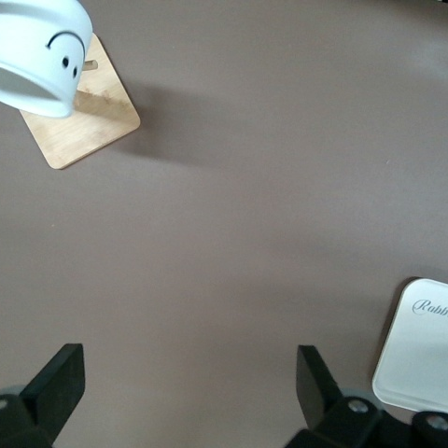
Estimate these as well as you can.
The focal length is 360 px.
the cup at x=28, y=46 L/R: left
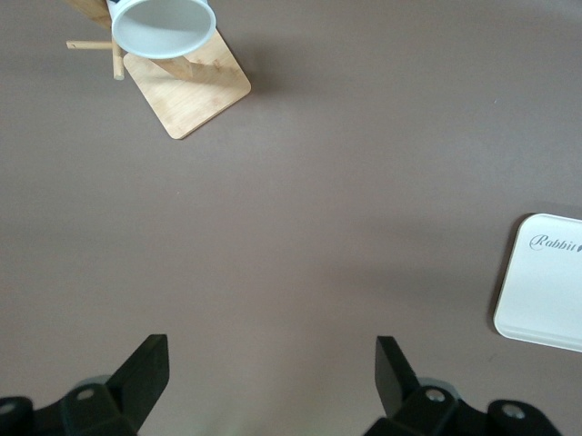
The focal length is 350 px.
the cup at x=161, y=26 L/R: left
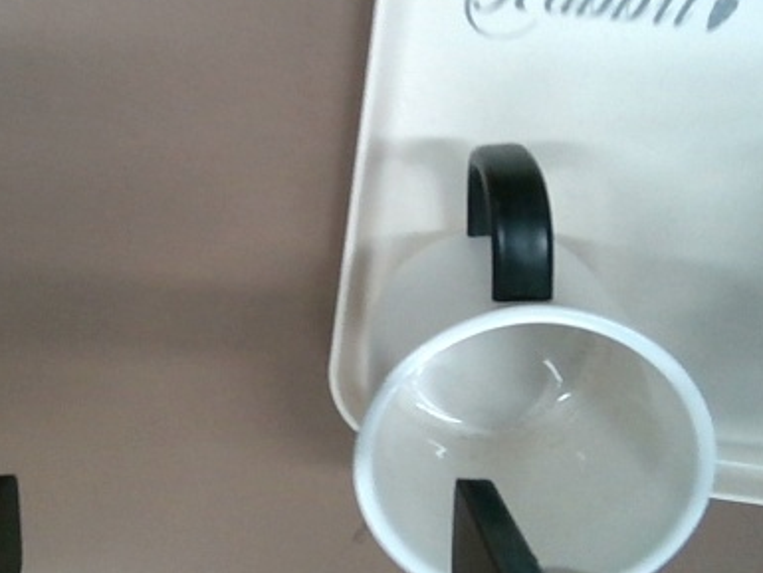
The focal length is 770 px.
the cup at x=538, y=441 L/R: right
